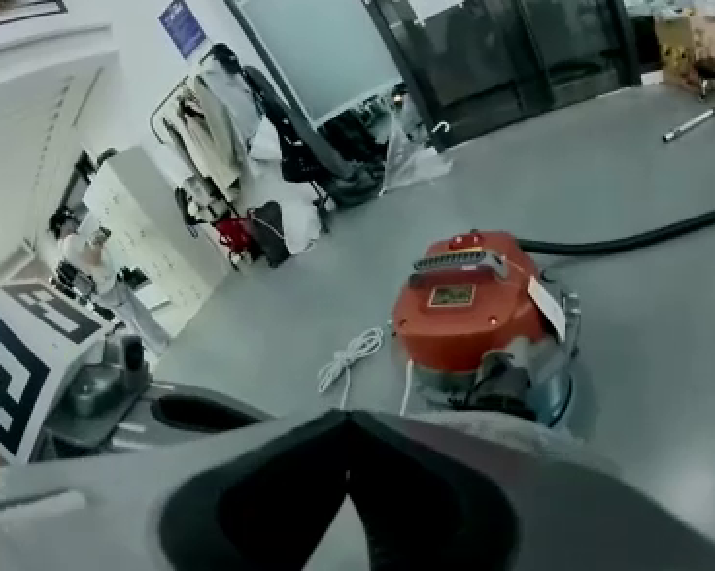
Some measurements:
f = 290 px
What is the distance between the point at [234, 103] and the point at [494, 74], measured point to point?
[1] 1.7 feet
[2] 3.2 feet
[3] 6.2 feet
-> [3]
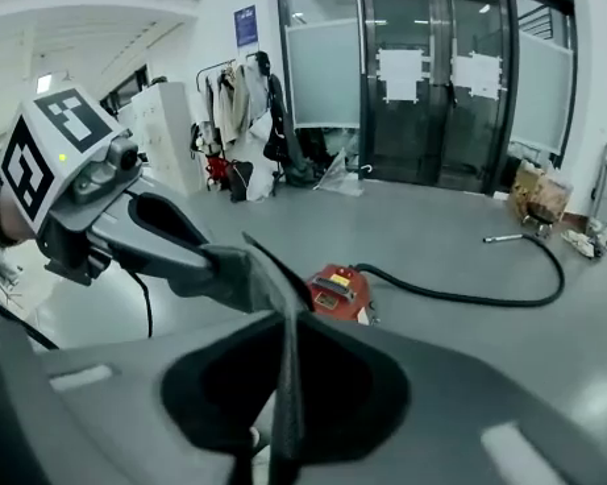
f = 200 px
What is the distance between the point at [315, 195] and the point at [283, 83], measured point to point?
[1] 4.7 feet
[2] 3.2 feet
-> [1]
